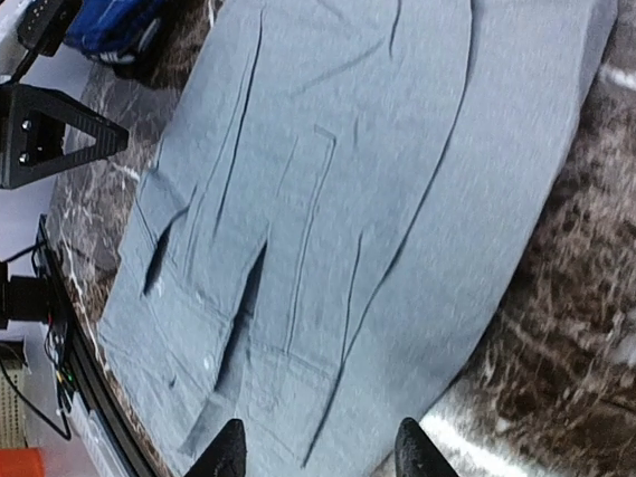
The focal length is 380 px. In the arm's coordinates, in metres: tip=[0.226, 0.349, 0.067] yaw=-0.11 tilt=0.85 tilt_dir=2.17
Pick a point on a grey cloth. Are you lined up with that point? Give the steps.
Grey cloth: pixel (363, 149)
Where the gripper would land if lowered vertically: (402, 396)
Offset right in the image ≈ -0.013 m
Offset up in the image ≈ 0.099 m
Image right, in the arm's axes = (cos(yaw), sin(yaw)) = (cos(-0.11), sin(-0.11)) = (0.994, -0.110)
Image up, in the arm's axes = (-sin(yaw), cos(yaw)) = (0.110, 0.994)
Move = offset right · image right + offset up · image up = -0.013 · (0.994, -0.110) + 0.099 · (0.110, 0.994) = (-0.002, 0.100) m
Target = tip + move = (0.226, 0.349) + (-0.002, 0.100) = (0.224, 0.449) m
Length of the move = √((-0.002)² + 0.100²) = 0.100 m
Lined up (within 0.02 m)? 0.100 ≥ 0.02, so no
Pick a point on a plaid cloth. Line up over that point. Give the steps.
Plaid cloth: pixel (122, 1)
Where the gripper would land if lowered vertically: (402, 396)
Offset right in the image ≈ -0.233 m
Offset up in the image ≈ 0.308 m
Image right, in the arm's axes = (cos(yaw), sin(yaw)) = (cos(-0.11), sin(-0.11)) = (0.994, -0.110)
Image up, in the arm's axes = (-sin(yaw), cos(yaw)) = (0.110, 0.994)
Move = offset right · image right + offset up · image up = -0.233 · (0.994, -0.110) + 0.308 · (0.110, 0.994) = (-0.198, 0.332) m
Target = tip + move = (0.226, 0.349) + (-0.198, 0.332) = (0.028, 0.681) m
Length of the move = √((-0.198)² + 0.332²) = 0.387 m
Already lined up (within 0.02 m)? 0.387 ≥ 0.02, so no
